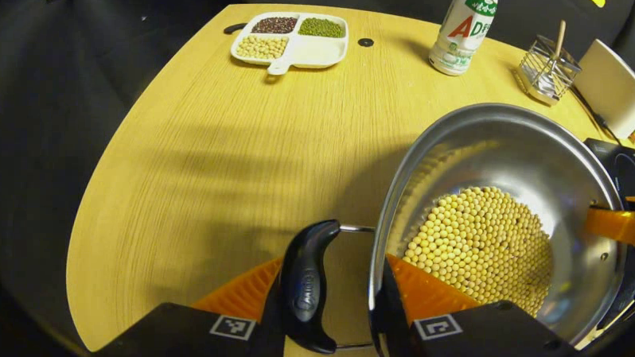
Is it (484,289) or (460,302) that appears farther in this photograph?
(484,289)

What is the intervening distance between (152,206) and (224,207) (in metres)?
0.071

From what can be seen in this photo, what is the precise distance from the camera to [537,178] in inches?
7.64

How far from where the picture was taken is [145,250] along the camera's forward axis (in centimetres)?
17.4

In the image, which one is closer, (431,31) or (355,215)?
(355,215)

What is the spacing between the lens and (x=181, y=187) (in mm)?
206

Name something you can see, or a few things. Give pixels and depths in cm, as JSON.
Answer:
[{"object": "wooden bench", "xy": [221, 153], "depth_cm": 22.6}, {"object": "steel pot", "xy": [508, 209], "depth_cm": 20.1}]

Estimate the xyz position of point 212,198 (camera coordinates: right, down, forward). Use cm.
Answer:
(-8.9, 2.1, 20.4)

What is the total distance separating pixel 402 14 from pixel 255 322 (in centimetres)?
65.0

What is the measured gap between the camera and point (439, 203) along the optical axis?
0.204m

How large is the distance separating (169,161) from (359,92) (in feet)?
0.736

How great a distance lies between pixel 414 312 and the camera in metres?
0.081

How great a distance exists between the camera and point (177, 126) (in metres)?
0.237

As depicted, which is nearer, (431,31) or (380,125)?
(380,125)

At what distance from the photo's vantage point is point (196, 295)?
162mm

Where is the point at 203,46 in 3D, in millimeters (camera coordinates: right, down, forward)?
(-180, -220, 312)

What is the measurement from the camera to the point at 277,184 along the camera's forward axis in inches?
8.44
